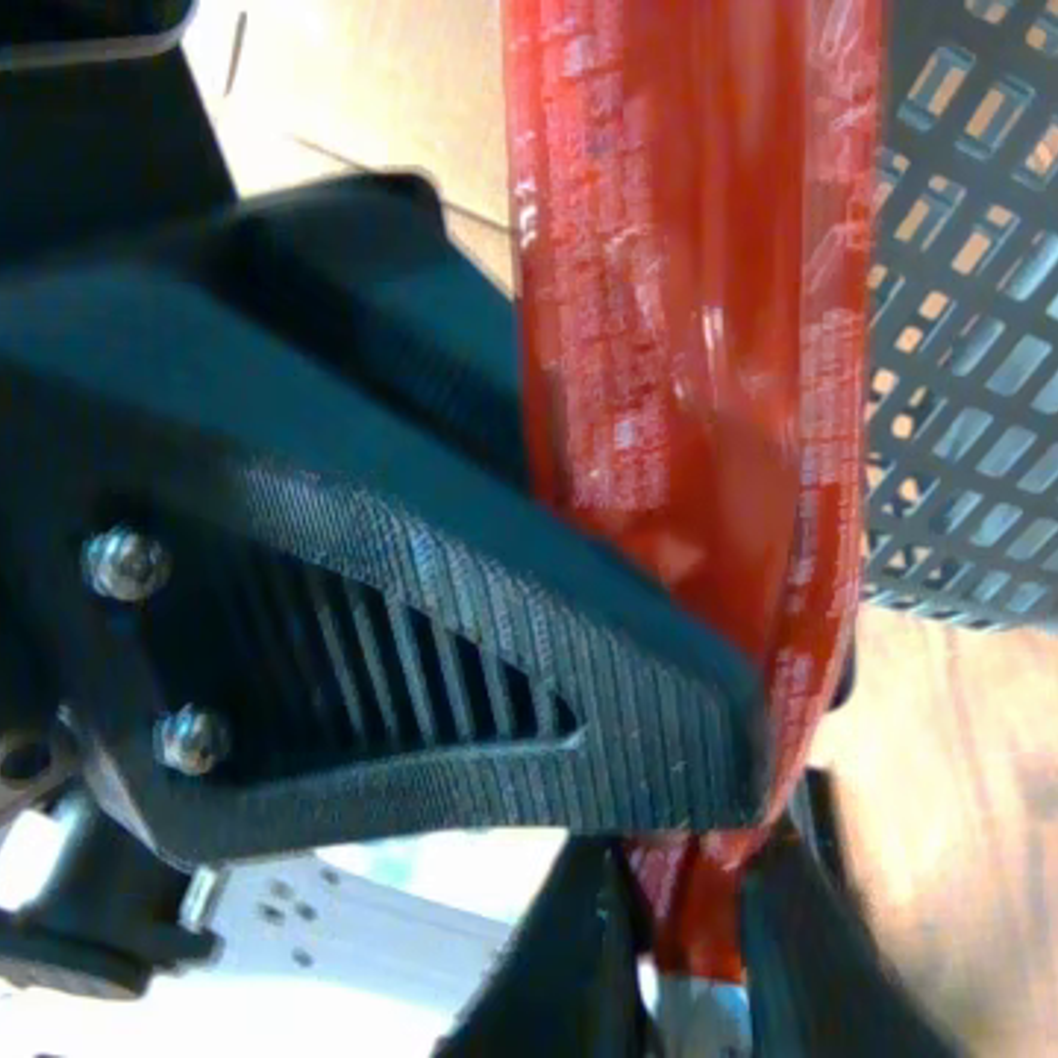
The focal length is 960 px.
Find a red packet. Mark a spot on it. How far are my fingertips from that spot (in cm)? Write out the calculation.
Where the fingertips would meet: at (659, 874), depth ≈ 9.5 cm
Red packet: at (692, 107), depth ≈ 6.7 cm
Ahead = object depth − fingertip depth = 6.7 − 9.5 = -2.8 cm
Right of the fingertips ≈ 0.2 cm
Down from the fingertips ≈ -6.4 cm
Straight-line distance = √(ahead² + right² + down²) = √((-2.8)² + 0.2² + (-6.4)²) = 7.0 cm
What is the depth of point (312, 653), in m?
0.09
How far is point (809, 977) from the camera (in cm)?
6.3
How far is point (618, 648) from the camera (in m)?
0.07
